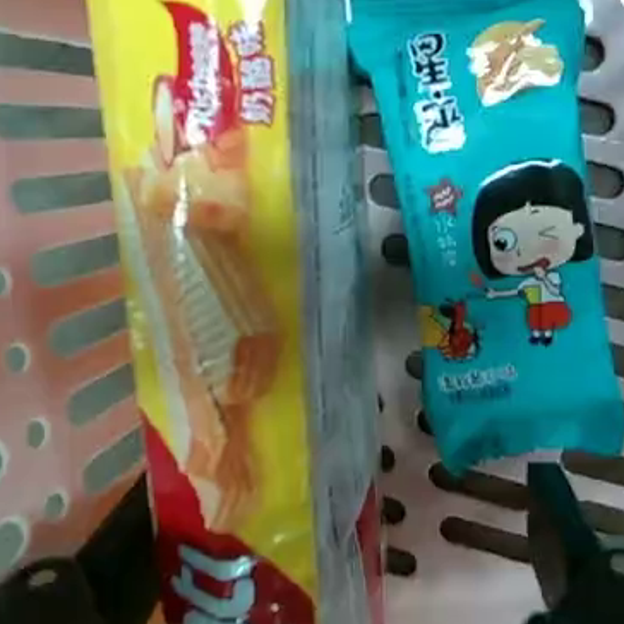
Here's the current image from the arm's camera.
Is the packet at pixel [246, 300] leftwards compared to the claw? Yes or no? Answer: yes
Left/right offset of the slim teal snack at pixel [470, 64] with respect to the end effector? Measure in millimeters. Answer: right: 26 mm
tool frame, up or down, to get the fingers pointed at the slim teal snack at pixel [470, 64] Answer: up
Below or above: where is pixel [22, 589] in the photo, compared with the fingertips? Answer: below
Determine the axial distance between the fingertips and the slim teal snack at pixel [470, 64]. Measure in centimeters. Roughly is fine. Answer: 1 cm
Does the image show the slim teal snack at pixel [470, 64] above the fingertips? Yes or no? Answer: yes
